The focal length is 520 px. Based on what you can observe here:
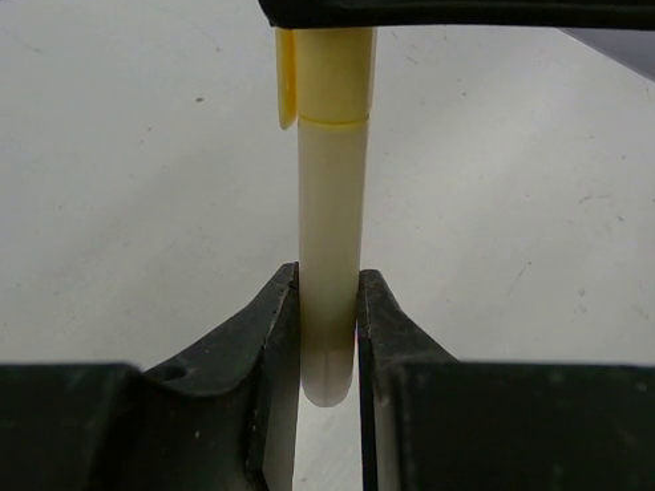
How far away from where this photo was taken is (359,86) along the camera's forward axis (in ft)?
0.32

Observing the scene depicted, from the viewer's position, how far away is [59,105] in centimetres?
46.0

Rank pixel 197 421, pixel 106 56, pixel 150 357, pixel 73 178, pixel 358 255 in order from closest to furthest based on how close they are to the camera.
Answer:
1. pixel 197 421
2. pixel 358 255
3. pixel 150 357
4. pixel 73 178
5. pixel 106 56

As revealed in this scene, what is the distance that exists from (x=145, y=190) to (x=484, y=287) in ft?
0.93

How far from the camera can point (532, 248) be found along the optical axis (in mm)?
442

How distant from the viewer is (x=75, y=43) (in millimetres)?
501

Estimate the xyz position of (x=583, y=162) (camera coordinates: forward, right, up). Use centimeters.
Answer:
(50.2, 25.5, 8.2)

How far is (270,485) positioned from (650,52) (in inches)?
28.35

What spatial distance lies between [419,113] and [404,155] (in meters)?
0.06

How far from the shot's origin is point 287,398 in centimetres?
10.1

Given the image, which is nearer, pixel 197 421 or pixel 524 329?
pixel 197 421

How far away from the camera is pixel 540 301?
0.42 m

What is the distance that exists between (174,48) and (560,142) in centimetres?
39.8

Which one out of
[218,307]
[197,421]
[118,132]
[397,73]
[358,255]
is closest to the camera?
[197,421]

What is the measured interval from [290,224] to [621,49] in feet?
1.65

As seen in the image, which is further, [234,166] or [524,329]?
[234,166]

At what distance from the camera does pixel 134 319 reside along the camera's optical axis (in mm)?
371

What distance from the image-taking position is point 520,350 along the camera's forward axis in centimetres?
39.2

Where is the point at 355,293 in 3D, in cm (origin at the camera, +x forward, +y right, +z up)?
(12.6, 0.7, -1.2)

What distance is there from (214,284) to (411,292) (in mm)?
149

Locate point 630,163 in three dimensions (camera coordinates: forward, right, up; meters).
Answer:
(0.509, 0.308, 0.083)

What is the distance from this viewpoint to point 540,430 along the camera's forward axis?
3.2cm
